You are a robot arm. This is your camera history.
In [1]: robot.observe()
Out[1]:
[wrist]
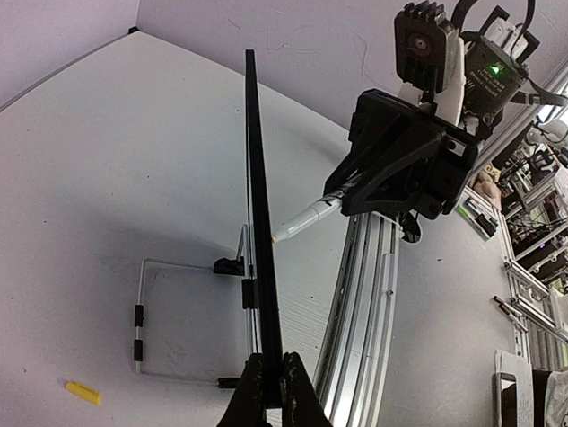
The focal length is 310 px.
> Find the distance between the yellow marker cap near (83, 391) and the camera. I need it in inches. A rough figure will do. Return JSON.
{"estimate_in": 10}
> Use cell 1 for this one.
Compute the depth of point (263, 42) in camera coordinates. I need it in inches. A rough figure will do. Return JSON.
{"estimate_in": 27}
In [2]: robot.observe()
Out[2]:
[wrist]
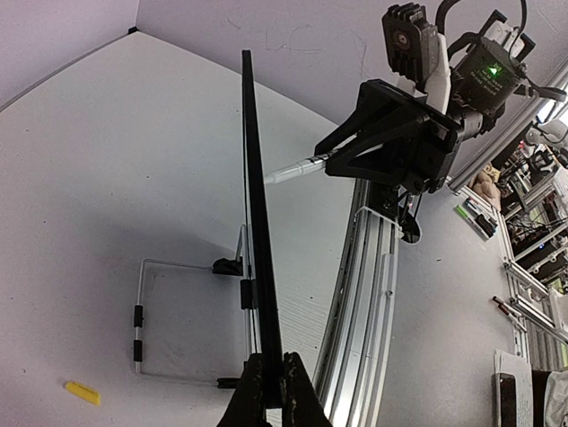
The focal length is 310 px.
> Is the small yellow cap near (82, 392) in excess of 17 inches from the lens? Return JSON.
{"estimate": false}
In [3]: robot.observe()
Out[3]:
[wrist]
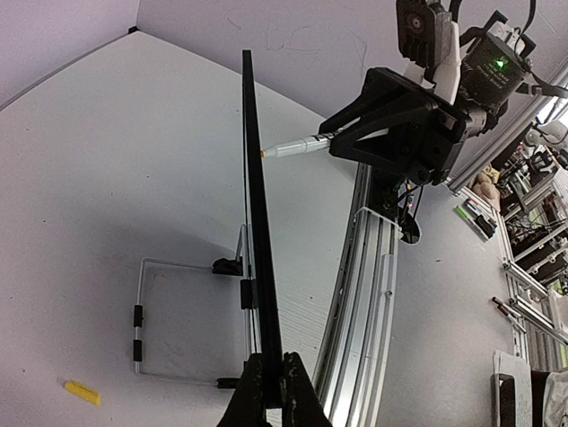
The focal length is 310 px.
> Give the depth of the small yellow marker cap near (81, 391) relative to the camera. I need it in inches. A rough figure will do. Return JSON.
{"estimate_in": 10}
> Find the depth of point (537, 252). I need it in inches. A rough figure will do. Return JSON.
{"estimate_in": 63}
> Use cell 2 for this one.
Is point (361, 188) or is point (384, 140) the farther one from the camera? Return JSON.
{"estimate": "point (361, 188)"}
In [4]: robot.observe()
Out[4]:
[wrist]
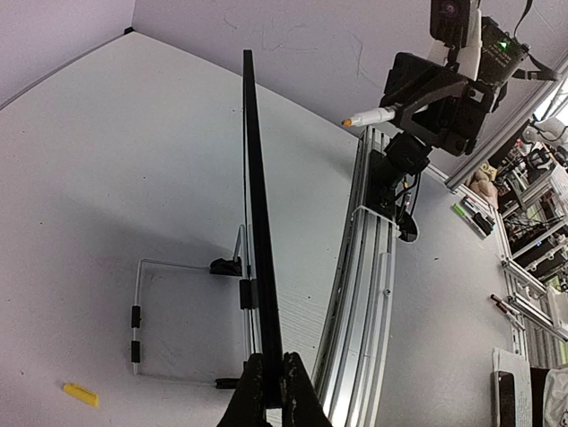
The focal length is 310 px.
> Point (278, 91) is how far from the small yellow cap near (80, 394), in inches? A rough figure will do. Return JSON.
{"estimate_in": 30}
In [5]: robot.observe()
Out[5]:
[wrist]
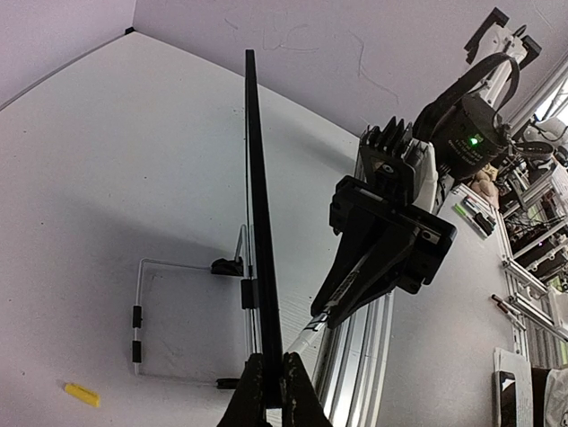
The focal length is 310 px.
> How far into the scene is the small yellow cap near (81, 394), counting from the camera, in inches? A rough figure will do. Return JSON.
{"estimate_in": 10}
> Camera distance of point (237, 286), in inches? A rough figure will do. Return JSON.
{"estimate_in": 16}
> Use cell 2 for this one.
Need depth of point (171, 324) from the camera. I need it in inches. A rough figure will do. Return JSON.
{"estimate_in": 14}
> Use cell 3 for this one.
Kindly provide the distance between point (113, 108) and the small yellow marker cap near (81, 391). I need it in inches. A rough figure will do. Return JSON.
{"estimate_in": 19}
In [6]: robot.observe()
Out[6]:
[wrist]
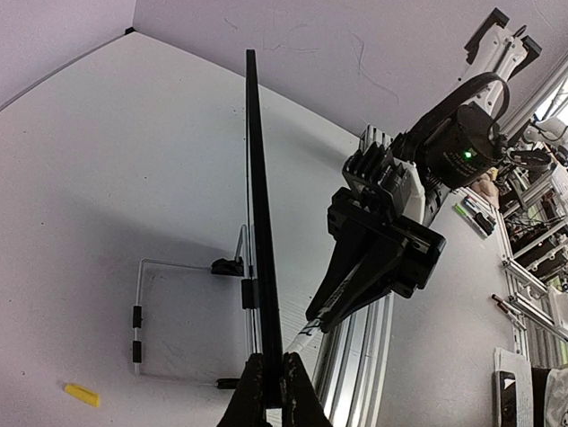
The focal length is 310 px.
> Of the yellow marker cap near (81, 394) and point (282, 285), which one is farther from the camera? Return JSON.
{"estimate": "point (282, 285)"}
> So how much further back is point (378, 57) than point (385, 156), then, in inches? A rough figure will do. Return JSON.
{"estimate_in": 19}
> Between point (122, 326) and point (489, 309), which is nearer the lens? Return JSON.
{"estimate": "point (122, 326)"}
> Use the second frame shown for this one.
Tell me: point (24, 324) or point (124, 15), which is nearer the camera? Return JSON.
{"estimate": "point (24, 324)"}
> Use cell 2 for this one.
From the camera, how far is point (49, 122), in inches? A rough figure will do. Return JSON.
{"estimate_in": 17}
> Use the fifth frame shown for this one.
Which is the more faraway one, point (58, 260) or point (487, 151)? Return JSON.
{"estimate": "point (58, 260)"}
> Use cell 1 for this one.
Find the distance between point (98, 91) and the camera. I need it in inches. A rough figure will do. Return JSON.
{"estimate_in": 20}
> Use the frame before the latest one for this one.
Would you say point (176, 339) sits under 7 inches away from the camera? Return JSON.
{"estimate": false}
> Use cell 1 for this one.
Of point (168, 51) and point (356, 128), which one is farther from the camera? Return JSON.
{"estimate": "point (168, 51)"}
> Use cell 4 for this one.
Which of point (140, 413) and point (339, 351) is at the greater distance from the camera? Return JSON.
{"estimate": "point (339, 351)"}
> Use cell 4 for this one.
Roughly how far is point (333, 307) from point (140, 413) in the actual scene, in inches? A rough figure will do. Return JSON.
{"estimate_in": 12}
